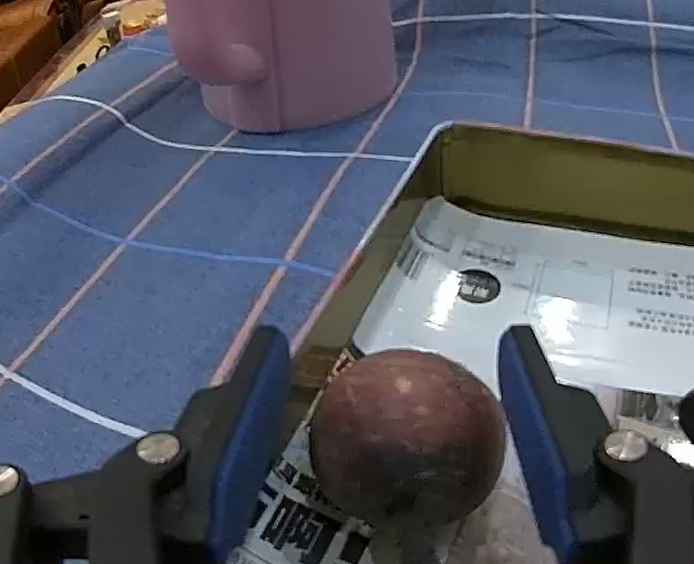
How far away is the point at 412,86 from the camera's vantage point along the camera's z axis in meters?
0.365

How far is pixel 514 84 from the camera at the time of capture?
0.346 m

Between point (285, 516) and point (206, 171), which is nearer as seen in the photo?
point (285, 516)

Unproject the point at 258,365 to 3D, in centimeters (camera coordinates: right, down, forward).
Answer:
(-1.7, 1.6, 10.8)

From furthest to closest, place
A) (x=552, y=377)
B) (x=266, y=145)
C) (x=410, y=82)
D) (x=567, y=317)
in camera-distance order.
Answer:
1. (x=410, y=82)
2. (x=266, y=145)
3. (x=567, y=317)
4. (x=552, y=377)

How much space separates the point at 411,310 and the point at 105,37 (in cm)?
191.9

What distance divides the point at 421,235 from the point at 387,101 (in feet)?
0.519

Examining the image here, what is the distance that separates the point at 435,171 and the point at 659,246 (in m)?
0.105

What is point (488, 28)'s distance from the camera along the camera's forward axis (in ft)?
1.231

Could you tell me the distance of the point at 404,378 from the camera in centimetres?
12.1

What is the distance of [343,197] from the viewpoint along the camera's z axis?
0.271m

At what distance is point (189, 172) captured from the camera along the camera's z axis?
11.96 inches

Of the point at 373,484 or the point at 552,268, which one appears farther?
the point at 552,268

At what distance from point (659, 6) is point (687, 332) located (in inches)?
11.22

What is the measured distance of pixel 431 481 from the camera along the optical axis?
11.3cm

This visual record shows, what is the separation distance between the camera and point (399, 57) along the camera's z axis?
0.398 metres

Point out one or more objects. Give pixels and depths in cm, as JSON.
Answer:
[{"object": "paper-lined metal tray", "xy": [602, 160], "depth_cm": 20.6}, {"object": "dark purple round fruit", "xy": [407, 448], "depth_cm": 11.3}]

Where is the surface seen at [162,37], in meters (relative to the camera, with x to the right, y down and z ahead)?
(-0.162, -0.203, 0.426)
